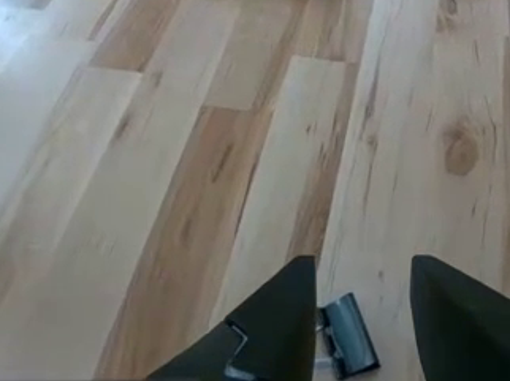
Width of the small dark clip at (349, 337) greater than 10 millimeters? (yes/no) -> yes
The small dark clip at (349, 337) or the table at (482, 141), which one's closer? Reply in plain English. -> Out of the table at (482, 141) and the small dark clip at (349, 337), closest to the camera is the small dark clip.
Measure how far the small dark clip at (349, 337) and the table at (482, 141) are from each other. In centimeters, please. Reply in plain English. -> The straight-line distance between the small dark clip at (349, 337) and the table at (482, 141) is 14.1 centimeters.
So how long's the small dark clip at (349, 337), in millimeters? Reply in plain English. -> The real-world length of the small dark clip at (349, 337) comes to approximately 35 millimeters.
